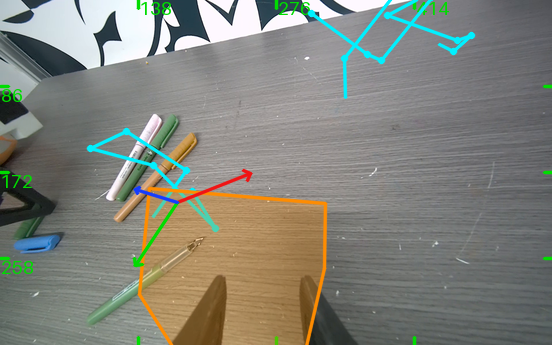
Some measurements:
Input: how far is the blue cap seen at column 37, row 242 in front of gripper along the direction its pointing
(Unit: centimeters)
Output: 12.1 cm.
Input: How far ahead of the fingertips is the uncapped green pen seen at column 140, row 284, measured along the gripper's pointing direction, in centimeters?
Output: 6.4 cm.
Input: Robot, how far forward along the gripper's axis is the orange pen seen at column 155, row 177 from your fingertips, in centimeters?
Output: 16.1 cm.
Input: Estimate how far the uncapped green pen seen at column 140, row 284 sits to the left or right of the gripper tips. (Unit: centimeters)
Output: Left by 11.9 cm.
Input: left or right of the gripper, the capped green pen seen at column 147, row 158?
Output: Left.
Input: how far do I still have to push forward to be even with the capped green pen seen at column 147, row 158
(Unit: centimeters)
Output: 19.3 cm.
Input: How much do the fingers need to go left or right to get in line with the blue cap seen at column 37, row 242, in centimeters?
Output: Left by 28.0 cm.
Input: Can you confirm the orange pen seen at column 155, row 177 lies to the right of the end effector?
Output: No.
